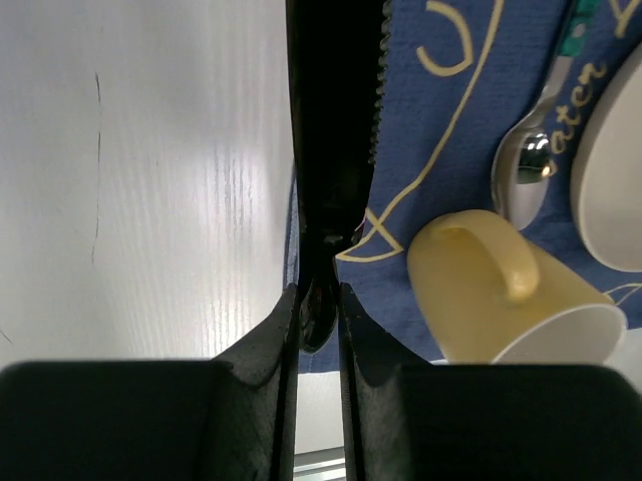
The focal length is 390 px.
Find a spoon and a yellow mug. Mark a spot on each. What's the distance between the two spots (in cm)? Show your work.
Spoon: at (525, 167), depth ~ 22.4 cm
Yellow mug: at (498, 301), depth ~ 17.7 cm
Gap in the image plane ~ 7.9 cm
Depth gap = 22.4 - 17.7 = 4.7 cm
Straight-line distance = sqrt(gap in the image plane**2 + depth gap**2) = sqrt(7.9**2 + 4.7**2) = 9.2 cm
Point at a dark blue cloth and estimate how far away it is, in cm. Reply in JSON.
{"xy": [424, 125], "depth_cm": 20.4}
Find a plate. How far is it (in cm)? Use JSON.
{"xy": [607, 164], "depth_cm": 25.1}
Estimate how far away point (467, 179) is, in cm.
23.3
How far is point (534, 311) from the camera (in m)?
0.165
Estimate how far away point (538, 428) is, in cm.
3.1
